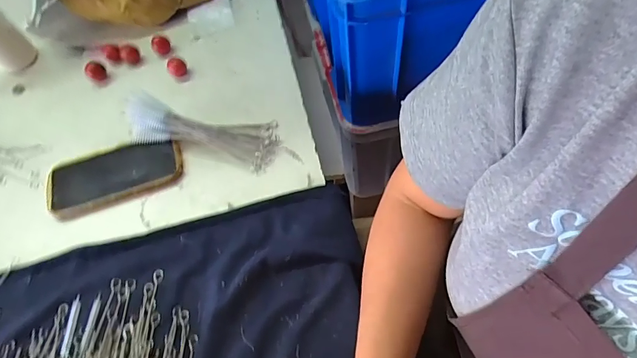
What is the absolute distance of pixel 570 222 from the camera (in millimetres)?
217

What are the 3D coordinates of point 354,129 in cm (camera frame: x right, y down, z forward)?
(5.6, -7.7, 62.9)

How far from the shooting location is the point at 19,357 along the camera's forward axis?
1.329 ft

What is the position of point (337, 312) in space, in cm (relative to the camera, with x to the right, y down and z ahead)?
(2.0, 13.6, 41.2)

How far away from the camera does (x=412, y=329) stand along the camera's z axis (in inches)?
12.62

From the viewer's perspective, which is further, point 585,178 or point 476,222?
point 476,222

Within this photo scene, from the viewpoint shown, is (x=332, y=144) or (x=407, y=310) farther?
(x=332, y=144)

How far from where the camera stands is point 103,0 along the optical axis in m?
0.611

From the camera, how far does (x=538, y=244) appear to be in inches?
9.18

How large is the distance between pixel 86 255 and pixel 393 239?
34.7 cm

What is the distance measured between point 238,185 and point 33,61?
0.406 meters

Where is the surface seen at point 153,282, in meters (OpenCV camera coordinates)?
(-0.180, 0.113, 0.440)

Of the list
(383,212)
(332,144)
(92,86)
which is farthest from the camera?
(332,144)

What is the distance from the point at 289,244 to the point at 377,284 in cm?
13.0

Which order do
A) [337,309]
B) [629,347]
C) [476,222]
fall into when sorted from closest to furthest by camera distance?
[629,347] → [476,222] → [337,309]

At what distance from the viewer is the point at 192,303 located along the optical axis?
433 mm

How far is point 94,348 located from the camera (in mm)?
407

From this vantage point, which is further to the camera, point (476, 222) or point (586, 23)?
point (476, 222)

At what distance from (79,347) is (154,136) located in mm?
252

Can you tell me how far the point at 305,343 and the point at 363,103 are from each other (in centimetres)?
34.6

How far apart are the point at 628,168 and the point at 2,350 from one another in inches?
21.77

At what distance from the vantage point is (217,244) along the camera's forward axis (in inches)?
18.11

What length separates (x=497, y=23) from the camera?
0.753 feet
